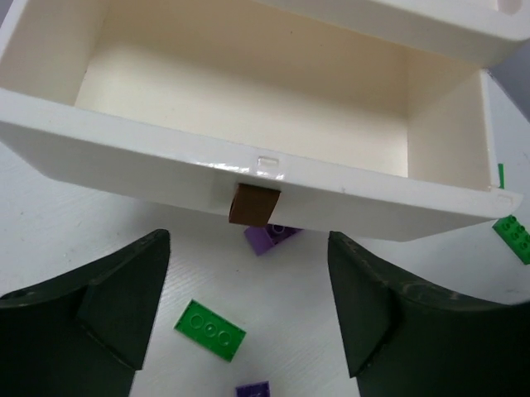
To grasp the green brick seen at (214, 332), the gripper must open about 30 millimetres.
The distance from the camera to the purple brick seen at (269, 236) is 339 millimetres.
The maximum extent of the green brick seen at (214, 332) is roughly 63 millimetres.
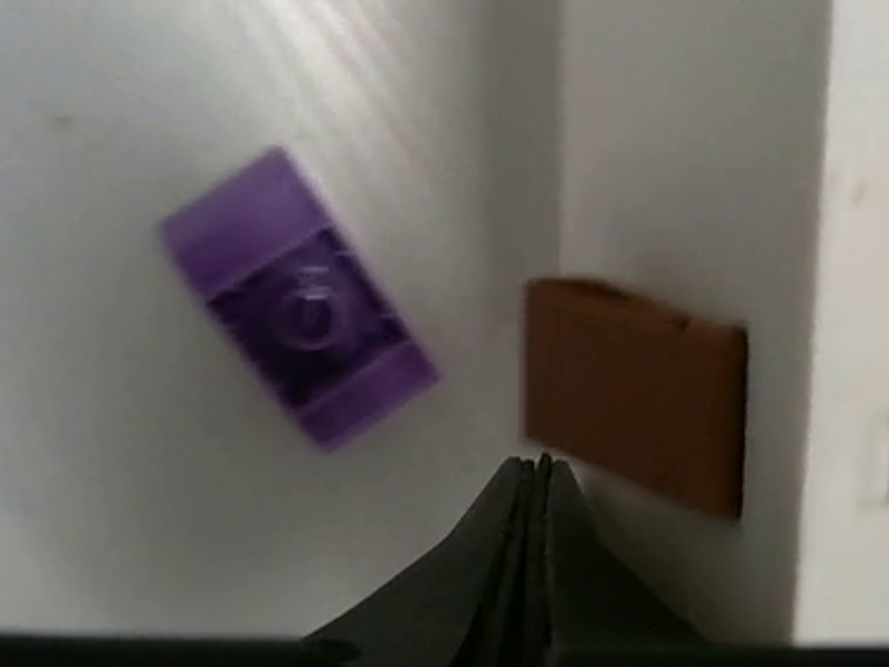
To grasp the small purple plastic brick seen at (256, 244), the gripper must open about 29 millimetres.
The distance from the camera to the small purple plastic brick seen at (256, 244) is 182 millimetres.
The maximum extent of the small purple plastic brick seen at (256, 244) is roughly 59 millimetres.
